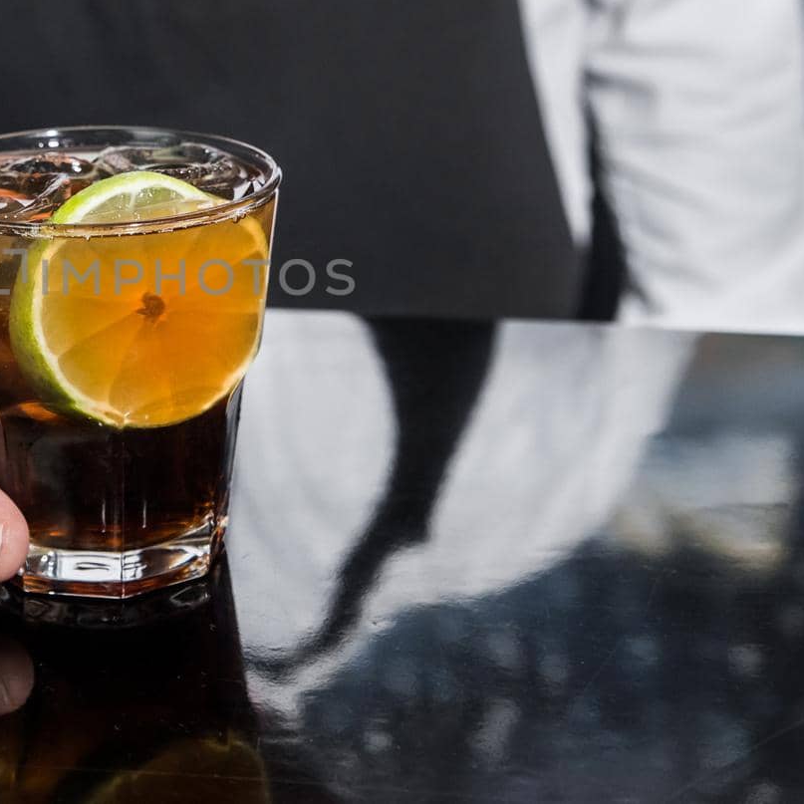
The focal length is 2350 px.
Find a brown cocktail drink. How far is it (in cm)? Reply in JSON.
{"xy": [105, 336], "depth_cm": 51.1}
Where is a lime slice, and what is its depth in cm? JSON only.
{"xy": [141, 306], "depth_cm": 51.1}
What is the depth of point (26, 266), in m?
0.505
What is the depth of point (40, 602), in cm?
52.8
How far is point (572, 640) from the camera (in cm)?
50.4
